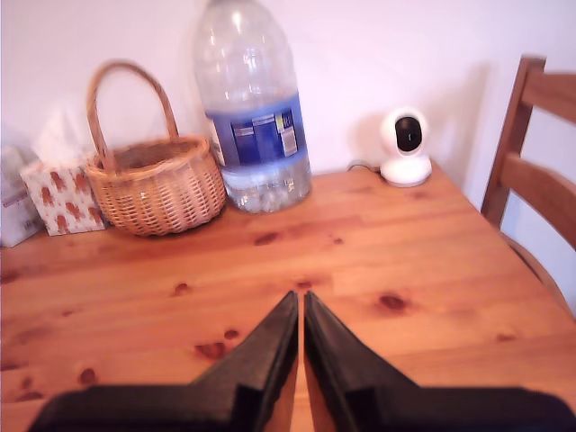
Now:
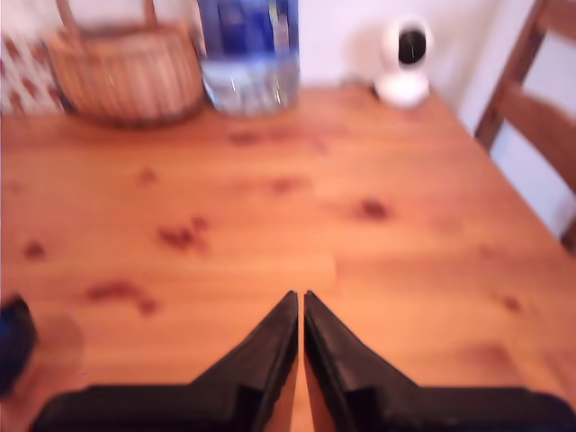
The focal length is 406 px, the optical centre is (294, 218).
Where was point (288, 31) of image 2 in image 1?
[294, 134]
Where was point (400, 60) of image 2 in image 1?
[400, 148]
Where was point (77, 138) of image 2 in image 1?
[117, 251]
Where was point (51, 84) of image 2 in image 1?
[92, 204]
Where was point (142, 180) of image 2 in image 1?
[176, 288]
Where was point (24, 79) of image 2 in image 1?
[68, 203]
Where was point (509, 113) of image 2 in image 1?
[513, 184]
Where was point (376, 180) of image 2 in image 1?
[391, 266]
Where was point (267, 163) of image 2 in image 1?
[288, 258]
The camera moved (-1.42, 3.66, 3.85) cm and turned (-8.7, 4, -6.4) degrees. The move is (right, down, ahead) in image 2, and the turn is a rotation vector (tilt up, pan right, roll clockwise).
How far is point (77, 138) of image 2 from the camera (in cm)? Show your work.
Same point in image 1: (117, 251)
Lens distortion: small
Corrected for the turn = (117, 251) rotated by (8.7, -4, 6.4) degrees = (82, 167)
Shift in y = 167 - 138 = 29 px
Pixels from centre = 167 - 218 = -51 px
Depth = (focal length * move down - pixels from centre * move ahead) / shift = (406 * 3.66 - (-51) * 3.85) / 29 = (1485.96 - (-196.35)) / 29 = 1682.31 / 29 = 58.0 cm
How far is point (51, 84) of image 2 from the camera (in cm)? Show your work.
Same point in image 1: (92, 204)
Lens distortion: small
Corrected for the turn = (92, 204) rotated by (8.7, -4, 6.4) degrees = (57, 114)
Shift in y = 114 - 84 = 30 px
Pixels from centre = 114 - 218 = -104 px
Depth = (focal length * move down - pixels from centre * move ahead) / shift = (406 * 3.66 - (-104) * 3.85) / 30 = (1485.96 - (-400.4)) / 30 = 1886.36 / 30 = 62.9 cm
